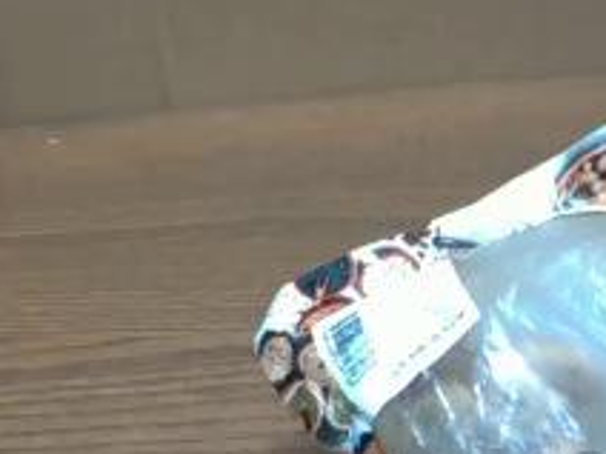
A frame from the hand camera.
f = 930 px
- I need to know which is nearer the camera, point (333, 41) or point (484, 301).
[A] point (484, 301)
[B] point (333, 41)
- [A]
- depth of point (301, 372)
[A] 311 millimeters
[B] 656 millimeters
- [A]
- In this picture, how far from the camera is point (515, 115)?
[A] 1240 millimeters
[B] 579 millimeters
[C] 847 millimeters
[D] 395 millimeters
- [B]
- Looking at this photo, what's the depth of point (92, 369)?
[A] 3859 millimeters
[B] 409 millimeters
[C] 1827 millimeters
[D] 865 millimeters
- [B]
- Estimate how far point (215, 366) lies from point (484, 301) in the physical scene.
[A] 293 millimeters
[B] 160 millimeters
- [B]
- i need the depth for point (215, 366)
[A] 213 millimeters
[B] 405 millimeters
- [B]
